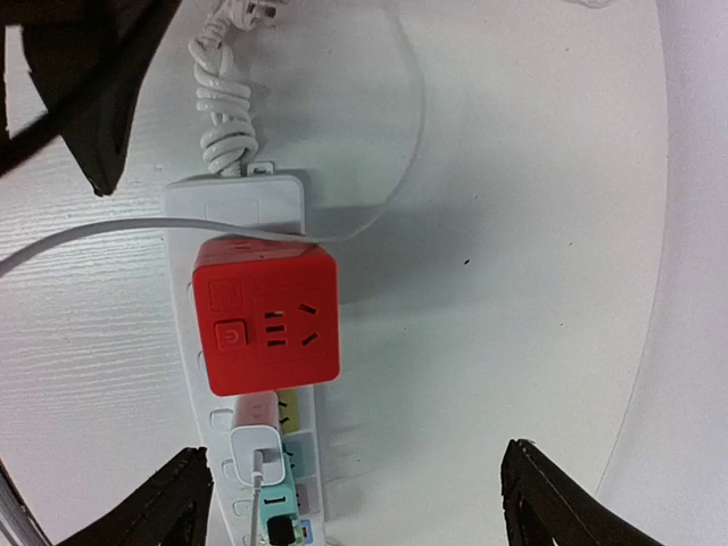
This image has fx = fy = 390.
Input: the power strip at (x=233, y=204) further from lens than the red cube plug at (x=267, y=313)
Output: yep
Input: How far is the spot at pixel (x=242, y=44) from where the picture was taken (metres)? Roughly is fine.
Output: 0.21 m
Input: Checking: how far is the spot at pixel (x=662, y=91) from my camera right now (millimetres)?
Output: 331 mm
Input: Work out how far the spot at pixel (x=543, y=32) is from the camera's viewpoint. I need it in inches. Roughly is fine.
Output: 11 in
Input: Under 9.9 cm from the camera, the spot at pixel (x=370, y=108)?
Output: nope
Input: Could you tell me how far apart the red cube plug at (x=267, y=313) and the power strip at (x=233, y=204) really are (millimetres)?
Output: 74 mm
